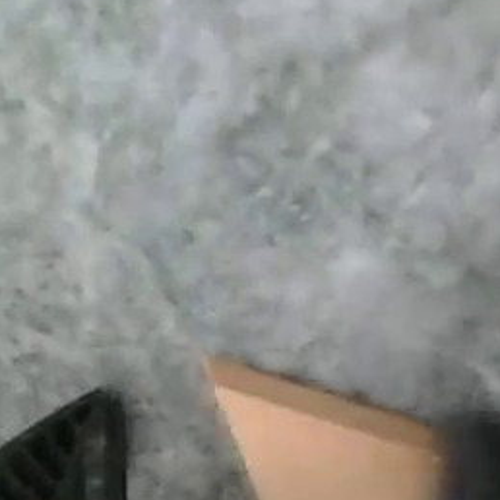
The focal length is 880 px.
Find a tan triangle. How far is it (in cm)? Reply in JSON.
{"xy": [342, 469], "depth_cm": 11.6}
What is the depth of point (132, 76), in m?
0.09
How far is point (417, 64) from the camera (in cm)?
9.7
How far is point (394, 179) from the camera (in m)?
0.10
